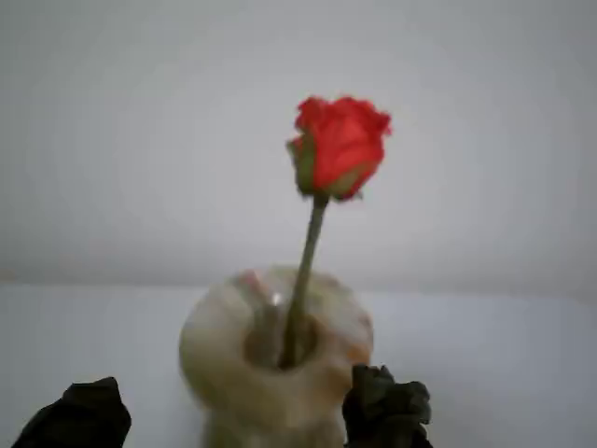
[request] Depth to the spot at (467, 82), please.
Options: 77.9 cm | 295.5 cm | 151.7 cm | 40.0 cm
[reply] 40.0 cm
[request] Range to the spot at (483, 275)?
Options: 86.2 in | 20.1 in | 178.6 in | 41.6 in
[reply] 20.1 in
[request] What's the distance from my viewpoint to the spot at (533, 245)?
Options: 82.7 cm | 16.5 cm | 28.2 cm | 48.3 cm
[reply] 48.3 cm
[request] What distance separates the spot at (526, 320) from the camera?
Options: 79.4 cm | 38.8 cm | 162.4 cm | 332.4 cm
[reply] 38.8 cm
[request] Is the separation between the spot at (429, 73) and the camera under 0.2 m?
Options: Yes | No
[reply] No
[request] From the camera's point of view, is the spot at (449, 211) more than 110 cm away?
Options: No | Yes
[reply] No
